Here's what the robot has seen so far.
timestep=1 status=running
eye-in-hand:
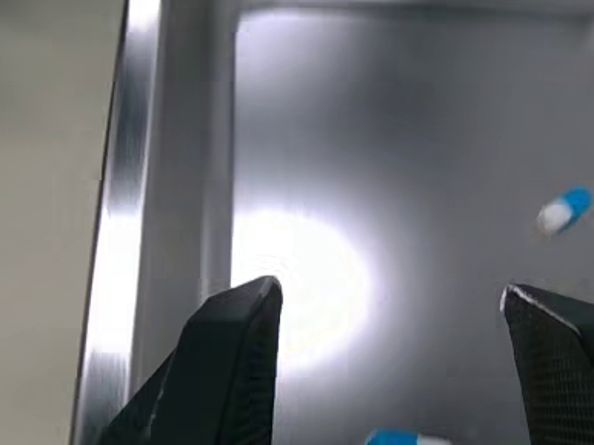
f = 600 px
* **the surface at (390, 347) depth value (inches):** 6.1
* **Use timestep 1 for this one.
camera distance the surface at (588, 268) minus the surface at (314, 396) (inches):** 1.0
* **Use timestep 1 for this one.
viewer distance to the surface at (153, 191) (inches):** 5.9
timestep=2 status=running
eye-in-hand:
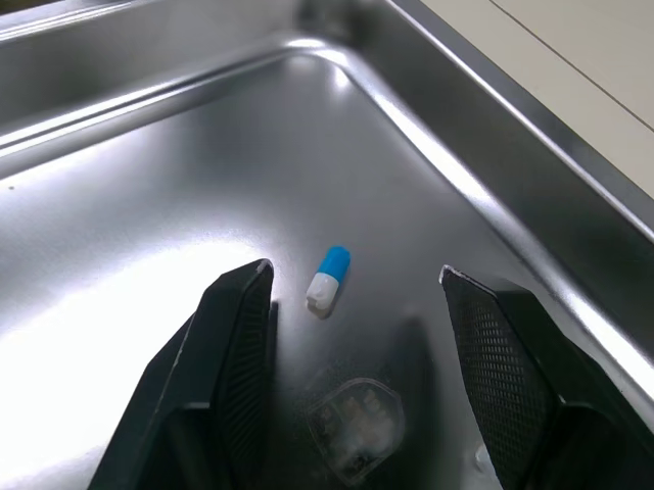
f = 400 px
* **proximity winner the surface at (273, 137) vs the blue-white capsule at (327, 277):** blue-white capsule at (327, 277)
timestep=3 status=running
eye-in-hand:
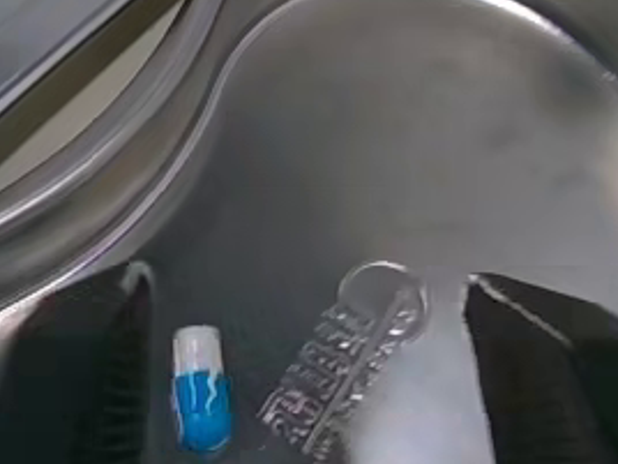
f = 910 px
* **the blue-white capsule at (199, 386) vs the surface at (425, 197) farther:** surface at (425, 197)
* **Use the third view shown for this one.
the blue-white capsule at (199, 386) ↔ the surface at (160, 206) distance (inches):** 1.3
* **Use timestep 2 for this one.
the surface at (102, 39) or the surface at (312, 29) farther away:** surface at (312, 29)
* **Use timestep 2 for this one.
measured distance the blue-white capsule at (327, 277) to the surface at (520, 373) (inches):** 2.3
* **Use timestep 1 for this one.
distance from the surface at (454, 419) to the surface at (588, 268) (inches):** 2.6
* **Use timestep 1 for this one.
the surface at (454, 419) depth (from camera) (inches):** 5.8
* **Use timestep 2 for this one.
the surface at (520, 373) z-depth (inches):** 2.5
